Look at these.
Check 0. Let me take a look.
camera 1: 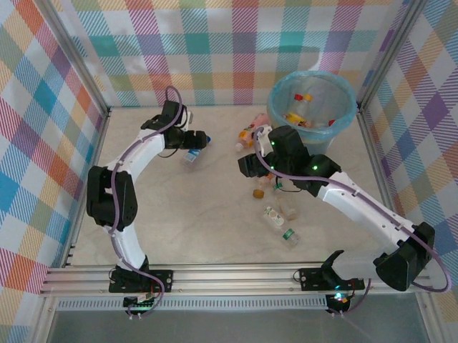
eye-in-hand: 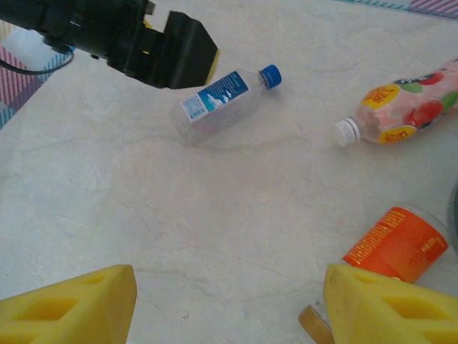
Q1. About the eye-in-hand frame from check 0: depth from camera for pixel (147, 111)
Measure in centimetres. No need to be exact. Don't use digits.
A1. Forty-eight centimetres.

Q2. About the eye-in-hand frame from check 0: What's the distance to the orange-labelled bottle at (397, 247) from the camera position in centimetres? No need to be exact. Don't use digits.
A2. Twenty-six centimetres.

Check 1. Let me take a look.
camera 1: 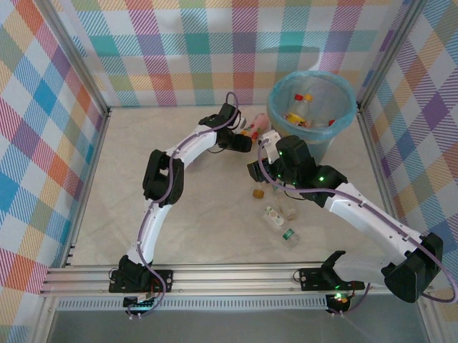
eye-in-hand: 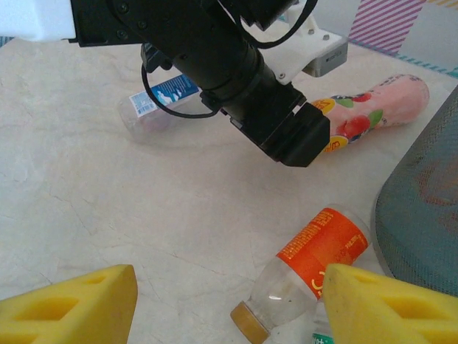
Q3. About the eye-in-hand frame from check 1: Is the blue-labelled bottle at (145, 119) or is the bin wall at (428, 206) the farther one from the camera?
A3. The blue-labelled bottle.

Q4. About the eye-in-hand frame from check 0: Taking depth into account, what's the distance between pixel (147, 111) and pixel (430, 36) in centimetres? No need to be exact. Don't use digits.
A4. Forty-four centimetres.

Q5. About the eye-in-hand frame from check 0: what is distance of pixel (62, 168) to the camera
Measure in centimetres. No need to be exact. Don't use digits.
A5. Forty-seven centimetres.

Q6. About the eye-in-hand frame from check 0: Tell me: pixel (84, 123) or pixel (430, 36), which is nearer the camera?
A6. Pixel (430, 36).

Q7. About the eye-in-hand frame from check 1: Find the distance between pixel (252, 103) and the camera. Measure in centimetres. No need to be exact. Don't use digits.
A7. Twenty-five centimetres.

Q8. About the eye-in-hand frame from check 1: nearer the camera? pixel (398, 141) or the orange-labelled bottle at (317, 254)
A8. The orange-labelled bottle at (317, 254).

